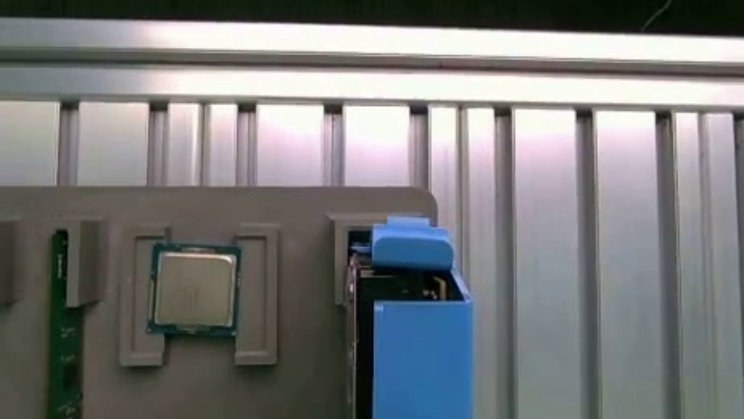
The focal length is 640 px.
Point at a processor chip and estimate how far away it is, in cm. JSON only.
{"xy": [194, 287], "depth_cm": 26.3}
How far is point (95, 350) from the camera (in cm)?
26.9
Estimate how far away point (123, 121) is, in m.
0.28
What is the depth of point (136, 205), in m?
0.27
